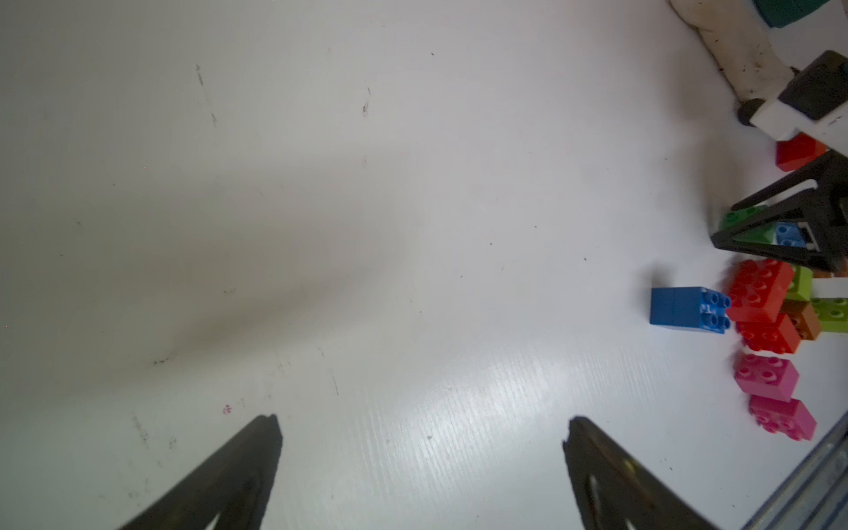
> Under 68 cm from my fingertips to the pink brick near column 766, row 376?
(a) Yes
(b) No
(a) Yes
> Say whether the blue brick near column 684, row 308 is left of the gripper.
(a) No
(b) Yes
(a) No
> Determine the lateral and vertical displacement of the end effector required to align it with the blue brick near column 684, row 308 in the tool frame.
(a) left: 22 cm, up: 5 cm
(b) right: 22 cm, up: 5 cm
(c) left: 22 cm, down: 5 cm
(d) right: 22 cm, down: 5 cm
(d) right: 22 cm, down: 5 cm
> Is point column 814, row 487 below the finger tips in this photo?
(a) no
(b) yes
(b) yes
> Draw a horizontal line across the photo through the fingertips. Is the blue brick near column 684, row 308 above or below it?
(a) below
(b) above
(b) above
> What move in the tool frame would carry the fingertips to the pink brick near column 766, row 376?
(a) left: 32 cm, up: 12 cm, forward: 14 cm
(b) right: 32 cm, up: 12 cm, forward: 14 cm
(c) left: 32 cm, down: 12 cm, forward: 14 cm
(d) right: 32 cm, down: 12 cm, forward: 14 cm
(d) right: 32 cm, down: 12 cm, forward: 14 cm
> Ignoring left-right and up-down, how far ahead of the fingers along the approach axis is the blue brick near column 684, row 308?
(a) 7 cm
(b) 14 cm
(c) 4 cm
(b) 14 cm
